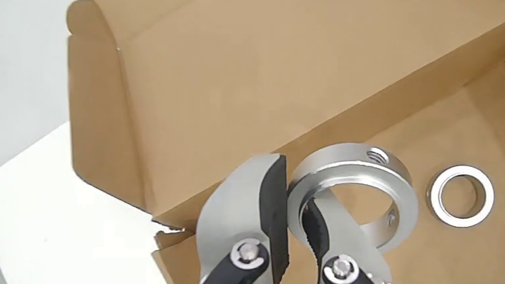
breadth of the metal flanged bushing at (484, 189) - 5.1 centimeters
